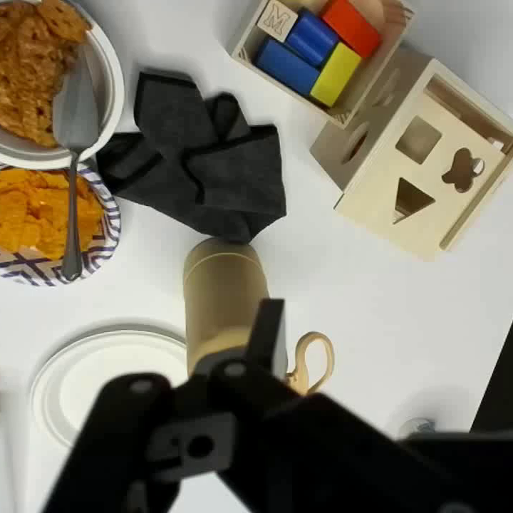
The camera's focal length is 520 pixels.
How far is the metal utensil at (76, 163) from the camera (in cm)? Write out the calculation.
Real size: about 19.5 cm
Endpoints: (76, 63), (76, 278)
Apparent size = 278 - 63 = 215 px
Distance from the camera = focal length * real size / apparent size = 520 * 19.5 / 215 = 47.2 cm
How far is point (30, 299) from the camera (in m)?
0.591
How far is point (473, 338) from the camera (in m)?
0.791
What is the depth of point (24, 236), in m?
0.535
